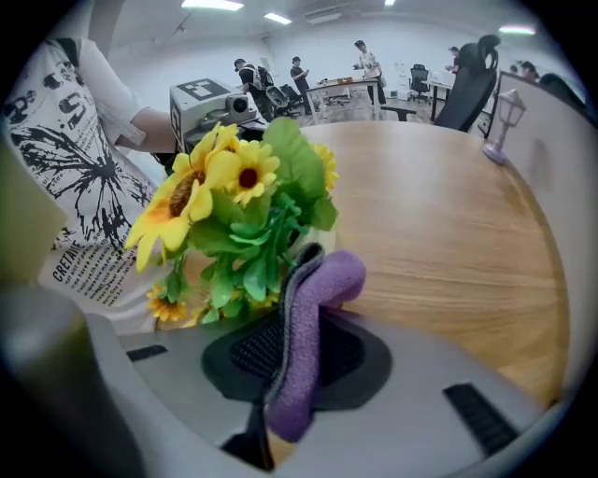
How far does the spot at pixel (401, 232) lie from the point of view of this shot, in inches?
6.1 in

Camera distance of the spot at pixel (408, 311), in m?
0.111 m

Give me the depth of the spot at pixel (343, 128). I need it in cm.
36.5 cm

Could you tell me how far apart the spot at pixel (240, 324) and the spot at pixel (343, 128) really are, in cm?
51.7 cm

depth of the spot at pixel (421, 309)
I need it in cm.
10.7 cm

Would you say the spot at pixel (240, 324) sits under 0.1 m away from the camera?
yes

